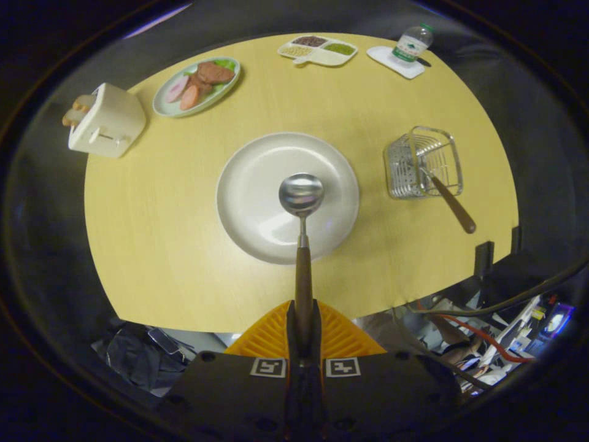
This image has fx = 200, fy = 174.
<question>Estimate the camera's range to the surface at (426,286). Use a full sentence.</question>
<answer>The distance between the lens and the surface at (426,286) is 28.9cm.</answer>
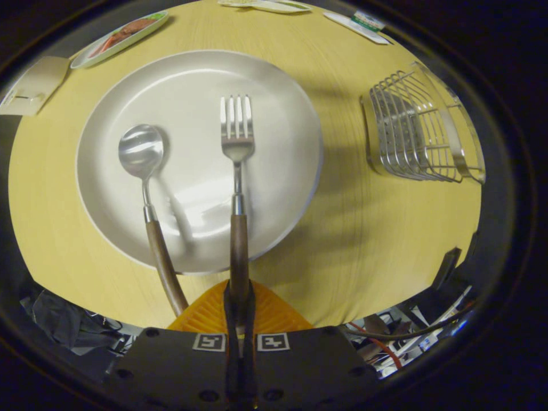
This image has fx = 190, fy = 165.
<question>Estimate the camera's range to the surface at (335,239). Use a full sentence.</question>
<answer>The distance between the lens and the surface at (335,239) is 16.9cm.</answer>
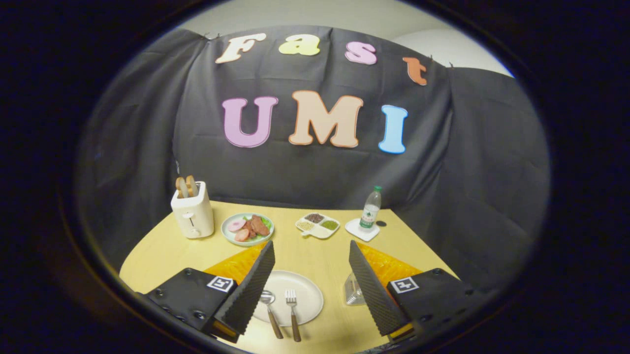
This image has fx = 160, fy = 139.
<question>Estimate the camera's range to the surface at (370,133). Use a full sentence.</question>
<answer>The distance between the lens and the surface at (370,133) is 79.0cm.</answer>
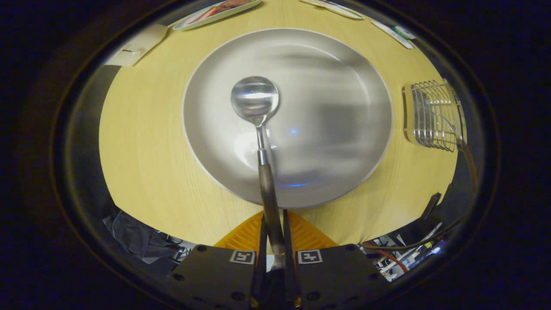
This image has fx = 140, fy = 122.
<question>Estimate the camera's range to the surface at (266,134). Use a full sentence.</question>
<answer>The distance between the lens and the surface at (266,134) is 13.6cm.</answer>
